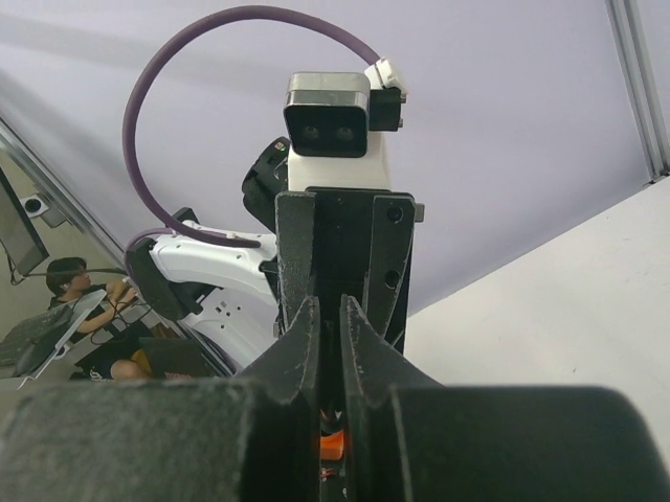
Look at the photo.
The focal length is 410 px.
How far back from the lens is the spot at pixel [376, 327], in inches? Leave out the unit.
7.7

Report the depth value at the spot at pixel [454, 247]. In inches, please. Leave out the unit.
34.7

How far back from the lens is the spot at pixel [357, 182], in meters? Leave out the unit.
0.227

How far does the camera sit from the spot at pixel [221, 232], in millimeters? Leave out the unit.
429

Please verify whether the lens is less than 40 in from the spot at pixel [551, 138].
yes

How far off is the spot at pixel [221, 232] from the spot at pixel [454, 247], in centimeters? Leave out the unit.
59.0

